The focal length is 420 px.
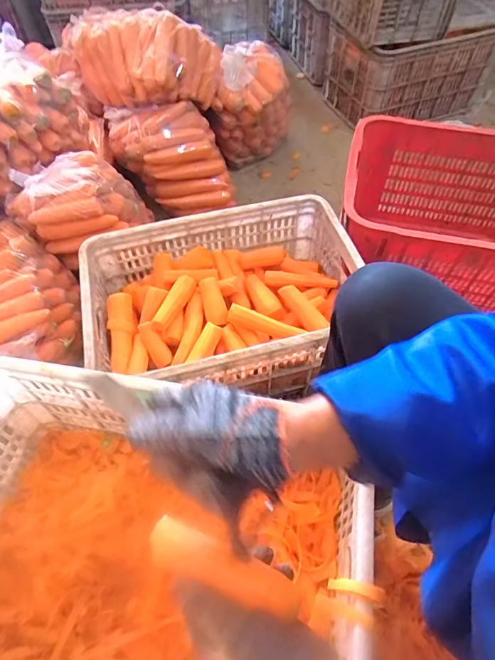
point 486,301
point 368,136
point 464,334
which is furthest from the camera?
point 368,136

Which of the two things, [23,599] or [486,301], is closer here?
[23,599]

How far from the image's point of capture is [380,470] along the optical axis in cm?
32.3

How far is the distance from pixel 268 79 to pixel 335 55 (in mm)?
557

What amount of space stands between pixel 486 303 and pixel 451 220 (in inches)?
16.60

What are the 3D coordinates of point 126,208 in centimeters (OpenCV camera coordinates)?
(-30.0, -30.1, 103.5)

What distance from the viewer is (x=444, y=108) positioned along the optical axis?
1.820 metres

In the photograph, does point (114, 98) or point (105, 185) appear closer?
point (105, 185)

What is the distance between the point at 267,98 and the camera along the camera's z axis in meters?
1.291

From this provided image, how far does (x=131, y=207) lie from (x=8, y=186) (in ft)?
0.978

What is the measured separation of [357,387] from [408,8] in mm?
1792

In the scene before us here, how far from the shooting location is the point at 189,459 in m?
0.316

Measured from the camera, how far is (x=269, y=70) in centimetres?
139.8

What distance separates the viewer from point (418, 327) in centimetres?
47.8

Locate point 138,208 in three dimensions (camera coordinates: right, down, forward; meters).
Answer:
(-0.290, -0.325, 1.114)

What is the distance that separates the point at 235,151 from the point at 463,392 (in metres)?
1.337

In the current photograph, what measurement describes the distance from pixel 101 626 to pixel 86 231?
0.789 m

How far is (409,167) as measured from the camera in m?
1.187

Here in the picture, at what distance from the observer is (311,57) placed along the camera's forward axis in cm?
200.9

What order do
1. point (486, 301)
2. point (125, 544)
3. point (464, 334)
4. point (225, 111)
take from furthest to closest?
point (225, 111), point (486, 301), point (125, 544), point (464, 334)

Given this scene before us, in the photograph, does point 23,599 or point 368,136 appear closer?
point 23,599

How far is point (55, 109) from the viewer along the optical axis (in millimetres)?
1047

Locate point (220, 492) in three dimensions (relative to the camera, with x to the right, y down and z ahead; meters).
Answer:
(-0.020, 0.124, 0.319)
